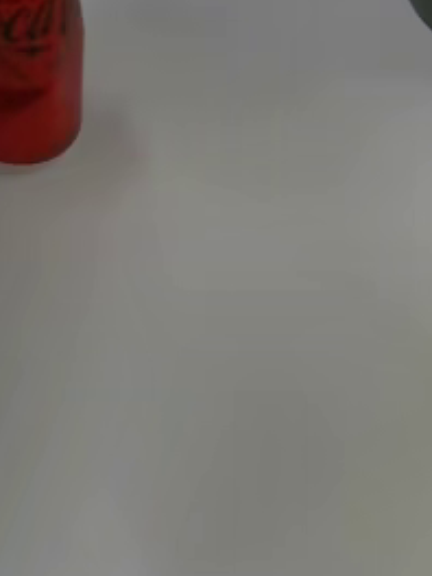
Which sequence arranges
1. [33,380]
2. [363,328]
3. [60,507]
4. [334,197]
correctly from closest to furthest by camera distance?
[60,507]
[33,380]
[363,328]
[334,197]

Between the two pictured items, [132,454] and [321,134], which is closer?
[132,454]

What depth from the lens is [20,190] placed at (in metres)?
0.444

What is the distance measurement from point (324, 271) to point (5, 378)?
0.167 meters

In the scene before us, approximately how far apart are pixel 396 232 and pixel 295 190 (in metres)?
0.057

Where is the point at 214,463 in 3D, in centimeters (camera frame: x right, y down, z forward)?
(0.0, 7.7, 37.1)

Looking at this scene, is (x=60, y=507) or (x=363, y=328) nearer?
(x=60, y=507)

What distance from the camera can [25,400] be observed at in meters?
0.375

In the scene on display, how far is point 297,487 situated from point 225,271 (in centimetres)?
11.8

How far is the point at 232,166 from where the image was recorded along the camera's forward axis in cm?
47.3

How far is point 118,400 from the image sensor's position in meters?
0.382

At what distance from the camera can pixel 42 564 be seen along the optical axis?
0.333m

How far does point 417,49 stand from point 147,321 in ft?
0.850

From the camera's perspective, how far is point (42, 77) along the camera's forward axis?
405 mm

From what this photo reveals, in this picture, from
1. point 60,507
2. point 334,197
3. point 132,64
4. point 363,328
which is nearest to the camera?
point 60,507

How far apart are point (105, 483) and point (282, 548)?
0.261ft

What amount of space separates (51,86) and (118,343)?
12.5 cm

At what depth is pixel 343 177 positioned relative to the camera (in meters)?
0.479

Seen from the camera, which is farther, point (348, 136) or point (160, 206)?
point (348, 136)

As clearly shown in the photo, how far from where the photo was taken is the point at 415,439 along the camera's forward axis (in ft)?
1.282

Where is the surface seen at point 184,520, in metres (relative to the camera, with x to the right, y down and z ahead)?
(-0.013, 0.098, 0.354)

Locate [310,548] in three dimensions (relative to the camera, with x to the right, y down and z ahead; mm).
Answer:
(40, 110, 353)

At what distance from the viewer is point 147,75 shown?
506mm
